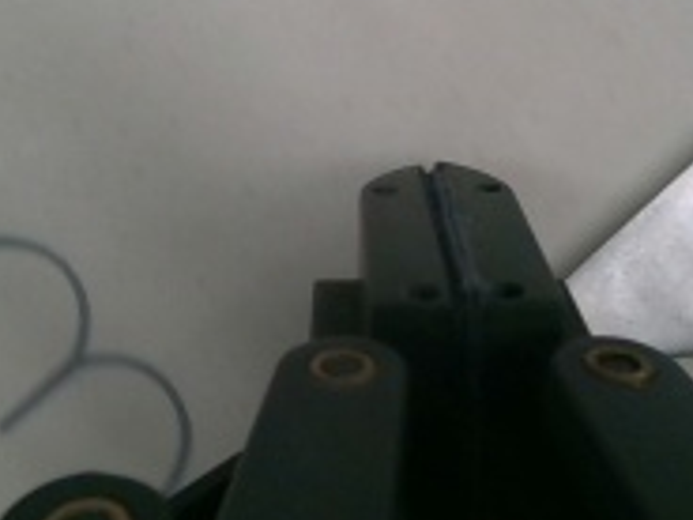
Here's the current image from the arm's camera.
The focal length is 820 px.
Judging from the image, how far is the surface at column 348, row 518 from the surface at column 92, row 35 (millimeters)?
Approx. 86 mm

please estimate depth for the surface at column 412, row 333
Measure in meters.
Approx. 0.076 m

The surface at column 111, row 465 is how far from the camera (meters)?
Approx. 0.120 m

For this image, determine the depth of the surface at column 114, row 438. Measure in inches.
Approx. 4.7 in

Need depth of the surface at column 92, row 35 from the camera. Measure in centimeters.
Approx. 11.6 cm

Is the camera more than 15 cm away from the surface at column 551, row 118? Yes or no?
No

